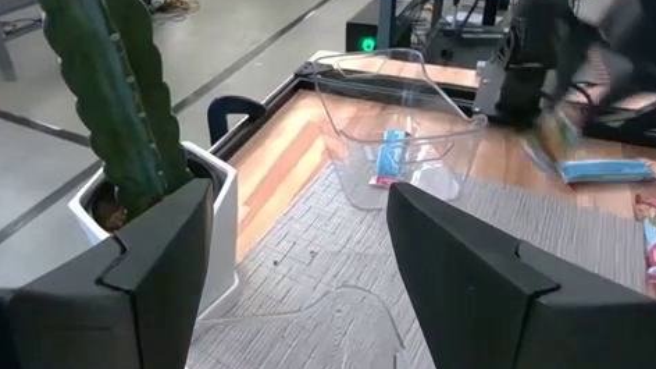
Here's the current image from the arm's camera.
In the left-right direction, how far is the cactus near 99,67 from the fingers?
Answer: Left by 0.126 meters.
How far forward must the end effector still travel before its fingertips draw level with the cactus near 99,67?
Answer: Approximately 0.204 meters.
